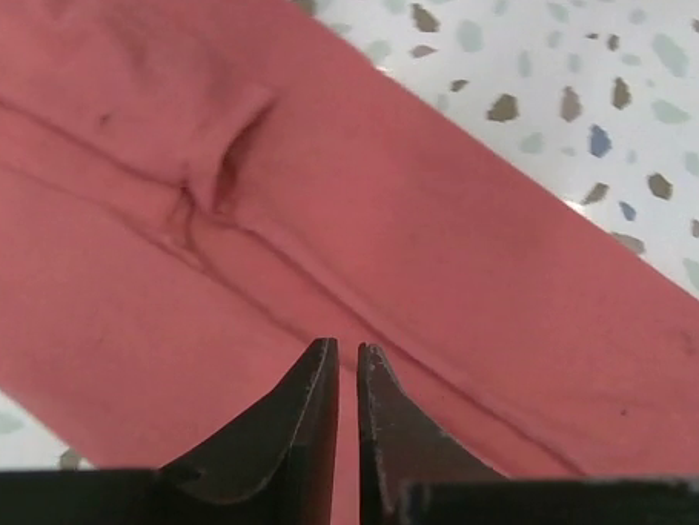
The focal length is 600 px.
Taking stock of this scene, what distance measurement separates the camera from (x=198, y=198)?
0.322 m

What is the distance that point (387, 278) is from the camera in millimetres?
317

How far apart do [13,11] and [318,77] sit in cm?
17.2

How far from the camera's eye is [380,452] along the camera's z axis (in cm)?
8.1

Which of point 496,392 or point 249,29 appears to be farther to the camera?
point 249,29

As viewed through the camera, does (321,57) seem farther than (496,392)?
Yes

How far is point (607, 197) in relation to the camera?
324 millimetres

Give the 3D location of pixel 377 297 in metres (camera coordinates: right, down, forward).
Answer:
(0.015, 0.018, 0.316)

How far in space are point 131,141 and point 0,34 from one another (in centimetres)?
9.5

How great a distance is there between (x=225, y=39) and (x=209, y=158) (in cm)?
7.0

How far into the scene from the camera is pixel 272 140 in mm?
326

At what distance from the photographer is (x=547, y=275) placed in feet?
1.042

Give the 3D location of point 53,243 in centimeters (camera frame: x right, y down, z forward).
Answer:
(-15.4, -1.0, 31.8)

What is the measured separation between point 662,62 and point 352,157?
7.47 inches

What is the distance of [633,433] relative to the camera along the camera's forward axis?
307mm

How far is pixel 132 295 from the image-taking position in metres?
0.315

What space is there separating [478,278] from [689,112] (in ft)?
0.518

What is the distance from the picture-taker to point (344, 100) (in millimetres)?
330

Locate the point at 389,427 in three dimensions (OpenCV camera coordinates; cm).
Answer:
(0.6, 2.5, 9.0)

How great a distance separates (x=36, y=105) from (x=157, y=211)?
0.086m
